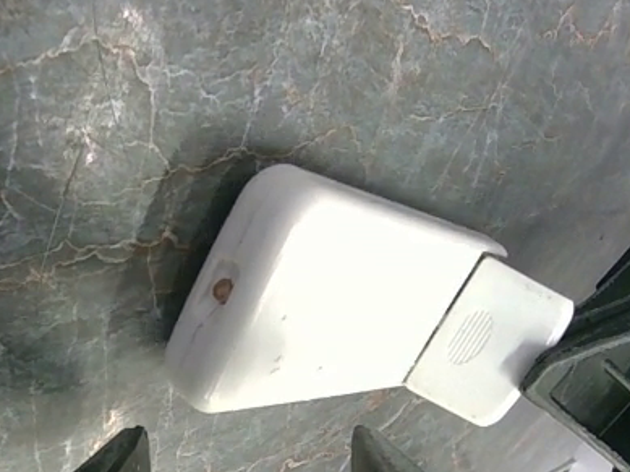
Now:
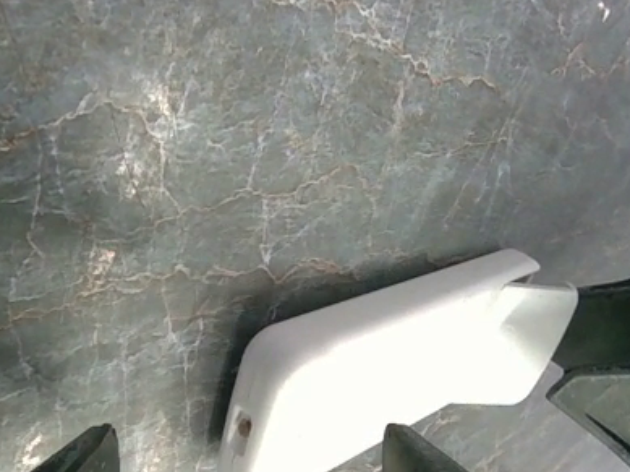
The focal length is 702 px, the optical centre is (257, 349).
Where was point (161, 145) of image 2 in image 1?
[152, 93]
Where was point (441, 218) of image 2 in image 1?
[430, 187]
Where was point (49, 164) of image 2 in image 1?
[27, 110]
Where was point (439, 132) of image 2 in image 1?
[434, 94]
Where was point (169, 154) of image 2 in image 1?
[160, 105]
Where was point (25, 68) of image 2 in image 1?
out of view
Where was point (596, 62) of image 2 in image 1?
[585, 27]
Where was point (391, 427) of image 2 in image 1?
moved
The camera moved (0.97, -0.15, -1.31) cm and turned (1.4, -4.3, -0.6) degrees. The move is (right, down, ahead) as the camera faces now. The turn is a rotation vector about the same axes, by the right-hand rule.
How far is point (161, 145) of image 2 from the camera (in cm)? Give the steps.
Match in image 1: (152, 93)
Lens distortion: small
Without the rotation = (152, 93) rotated by (-1.4, 4.3, 0.6) degrees = (209, 113)
Shift in x = 209 - 161 = 48 px
Pixels from centre = 209 - 257 = -48 px
Depth = (focal length * move right - pixels from centre * move ahead) / shift = (702 * 0.97 - (-48) * (-1.31)) / 48 = (680.94 - 62.88) / 48 = 618.06 / 48 = 12.9 cm
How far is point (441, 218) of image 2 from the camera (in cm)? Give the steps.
Match in image 1: (430, 187)
Lens distortion: small
Without the rotation = (430, 187) rotated by (-1.4, 4.3, 0.6) degrees = (488, 204)
Shift in x = 488 - 441 = 47 px
Pixels from centre = 488 - 257 = 231 px
Depth = (focal length * move right - pixels from centre * move ahead) / shift = (702 * 0.97 - 231 * (-1.31)) / 47 = (680.94 - (-302.61)) / 47 = 983.55 / 47 = 20.9 cm
